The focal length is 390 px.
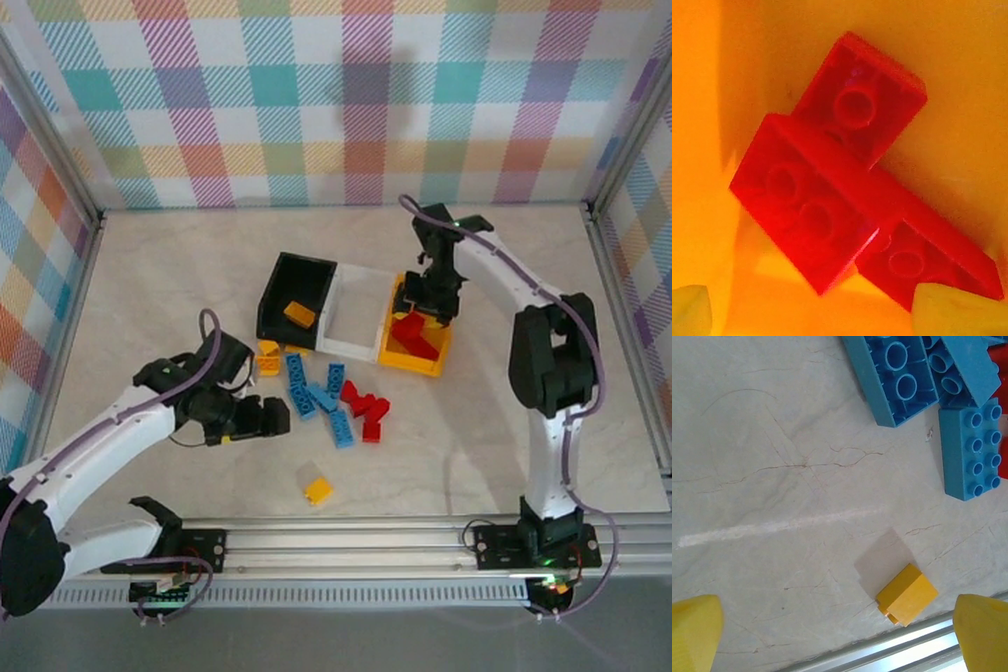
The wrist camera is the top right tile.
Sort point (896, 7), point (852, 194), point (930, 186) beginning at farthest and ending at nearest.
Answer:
point (930, 186) > point (896, 7) > point (852, 194)

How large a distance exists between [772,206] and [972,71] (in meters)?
0.08

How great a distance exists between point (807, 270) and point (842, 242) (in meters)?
0.01

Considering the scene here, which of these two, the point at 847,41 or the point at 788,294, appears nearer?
the point at 847,41

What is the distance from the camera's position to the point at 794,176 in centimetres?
11.2

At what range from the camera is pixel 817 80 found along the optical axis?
11.7 cm

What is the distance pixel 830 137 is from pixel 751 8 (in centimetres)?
5.1

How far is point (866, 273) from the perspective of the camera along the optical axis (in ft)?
0.47

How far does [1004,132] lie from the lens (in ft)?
0.46

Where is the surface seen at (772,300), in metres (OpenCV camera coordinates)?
(-0.028, 0.055, 0.160)

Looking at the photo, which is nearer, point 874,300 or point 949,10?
point 949,10

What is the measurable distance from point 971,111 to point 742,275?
4.36 inches

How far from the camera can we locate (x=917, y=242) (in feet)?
0.44

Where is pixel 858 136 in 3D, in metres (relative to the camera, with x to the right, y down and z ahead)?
(0.005, -0.010, 0.121)

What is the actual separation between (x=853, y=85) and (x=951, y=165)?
0.188 feet

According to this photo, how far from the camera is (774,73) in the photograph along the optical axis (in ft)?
0.47

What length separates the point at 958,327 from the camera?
2.81 inches

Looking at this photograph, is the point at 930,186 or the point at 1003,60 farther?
the point at 930,186

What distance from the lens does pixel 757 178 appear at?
0.12 metres

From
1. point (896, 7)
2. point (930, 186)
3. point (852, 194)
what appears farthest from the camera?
point (930, 186)

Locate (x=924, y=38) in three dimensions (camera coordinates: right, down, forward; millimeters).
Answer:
(28, -43, 130)

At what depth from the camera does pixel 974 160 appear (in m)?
0.15

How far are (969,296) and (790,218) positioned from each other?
5.4 cm
